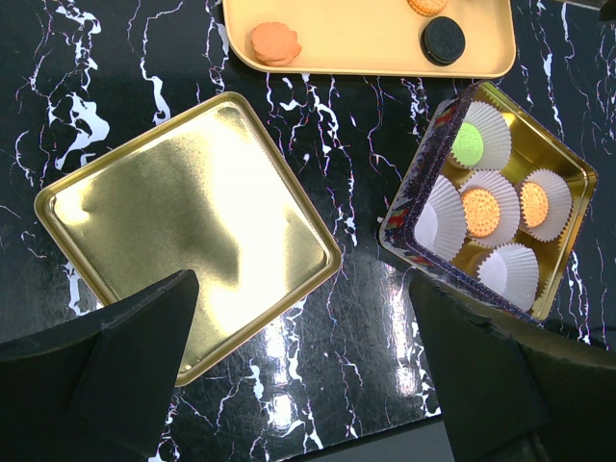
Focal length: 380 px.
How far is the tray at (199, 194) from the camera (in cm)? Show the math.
Physical span ~ 18.0 cm
Edge pixels: (98, 298), (290, 169)
Span in pixels = sqrt((290 - 98)**2 + (298 - 169)**2) = 231 px
Depth = focal length * physical span / span in pixels = 380 * 18.0 / 231 = 29.6 cm
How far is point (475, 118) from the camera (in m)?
0.37
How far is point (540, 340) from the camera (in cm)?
8.1
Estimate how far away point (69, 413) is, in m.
0.07
